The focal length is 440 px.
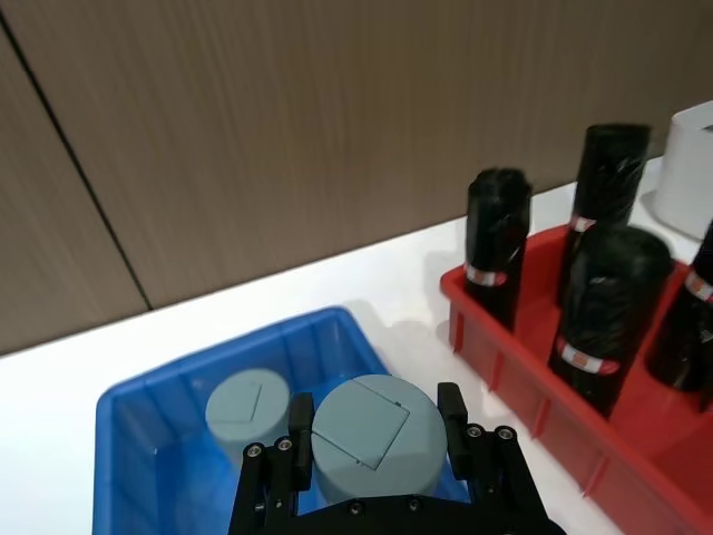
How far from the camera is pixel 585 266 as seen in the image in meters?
0.218

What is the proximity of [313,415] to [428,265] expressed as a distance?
331 millimetres

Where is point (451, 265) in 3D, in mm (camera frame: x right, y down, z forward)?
(101, 5, 479)

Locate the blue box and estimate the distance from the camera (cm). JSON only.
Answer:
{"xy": [135, 412], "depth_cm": 29.0}

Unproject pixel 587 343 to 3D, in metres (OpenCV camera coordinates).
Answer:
(0.125, 0.045, 0.238)

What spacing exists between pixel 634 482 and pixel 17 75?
1.554 ft

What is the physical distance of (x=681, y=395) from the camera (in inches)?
12.80

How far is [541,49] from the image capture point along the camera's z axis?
0.475m

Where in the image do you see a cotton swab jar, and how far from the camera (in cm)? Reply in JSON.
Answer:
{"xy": [373, 436], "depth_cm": 16.0}

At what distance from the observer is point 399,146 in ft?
1.545

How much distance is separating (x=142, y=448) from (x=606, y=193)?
0.382m

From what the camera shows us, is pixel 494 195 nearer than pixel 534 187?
Yes

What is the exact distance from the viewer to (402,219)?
52.4cm

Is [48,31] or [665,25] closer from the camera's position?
[48,31]

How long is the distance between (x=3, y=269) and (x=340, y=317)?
0.303 metres

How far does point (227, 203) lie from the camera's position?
1.409 feet

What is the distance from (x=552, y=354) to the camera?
272 millimetres

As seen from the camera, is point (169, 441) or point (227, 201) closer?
point (169, 441)

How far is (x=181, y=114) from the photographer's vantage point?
0.371 m
